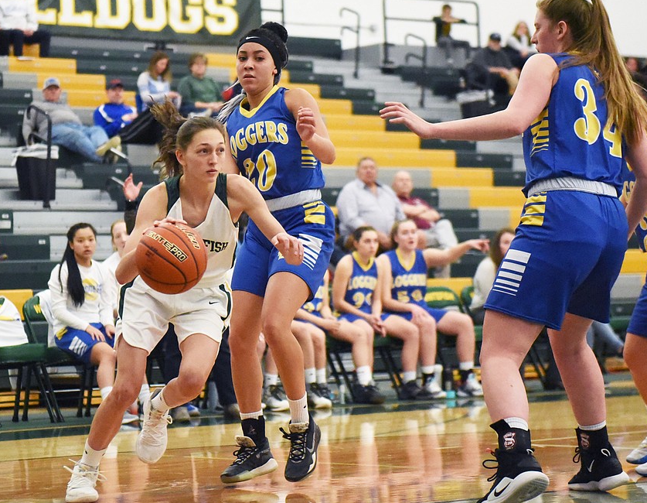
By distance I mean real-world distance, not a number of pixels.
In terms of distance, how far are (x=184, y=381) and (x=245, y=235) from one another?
0.83m

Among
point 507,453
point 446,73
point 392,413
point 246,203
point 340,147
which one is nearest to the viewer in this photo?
point 507,453

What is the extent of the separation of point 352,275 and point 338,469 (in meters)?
5.16

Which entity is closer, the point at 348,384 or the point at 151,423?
the point at 151,423

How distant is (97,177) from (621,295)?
6287 millimetres

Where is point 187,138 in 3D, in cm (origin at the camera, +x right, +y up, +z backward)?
(-57, 48, -506)

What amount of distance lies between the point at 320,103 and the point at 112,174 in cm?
426

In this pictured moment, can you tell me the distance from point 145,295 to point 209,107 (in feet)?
27.8

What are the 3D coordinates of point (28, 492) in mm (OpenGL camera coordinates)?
(-1248, -1018, -5162)

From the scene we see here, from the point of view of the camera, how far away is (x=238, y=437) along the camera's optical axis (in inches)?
216

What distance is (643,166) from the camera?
462 cm

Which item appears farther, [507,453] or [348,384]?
[348,384]

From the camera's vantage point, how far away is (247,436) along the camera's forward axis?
5.43 meters

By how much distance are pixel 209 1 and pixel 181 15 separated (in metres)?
0.51

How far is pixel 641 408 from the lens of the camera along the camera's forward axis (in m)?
8.55

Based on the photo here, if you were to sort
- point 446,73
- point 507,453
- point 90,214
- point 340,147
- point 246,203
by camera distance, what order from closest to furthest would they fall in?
point 507,453, point 246,203, point 90,214, point 340,147, point 446,73

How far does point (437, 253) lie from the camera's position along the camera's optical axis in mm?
11445

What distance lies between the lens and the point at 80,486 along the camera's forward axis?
476 cm

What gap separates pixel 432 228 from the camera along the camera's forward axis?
516 inches

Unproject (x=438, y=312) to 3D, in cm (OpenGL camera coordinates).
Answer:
(106, -56, -1107)

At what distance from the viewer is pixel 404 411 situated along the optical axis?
9217 mm

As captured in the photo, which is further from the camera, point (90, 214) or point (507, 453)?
point (90, 214)

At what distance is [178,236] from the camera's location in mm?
4751
